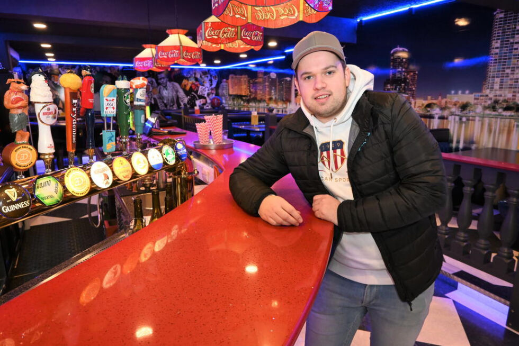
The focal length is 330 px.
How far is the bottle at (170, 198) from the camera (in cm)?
150.3
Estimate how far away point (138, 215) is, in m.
1.408
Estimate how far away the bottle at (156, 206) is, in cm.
146.4
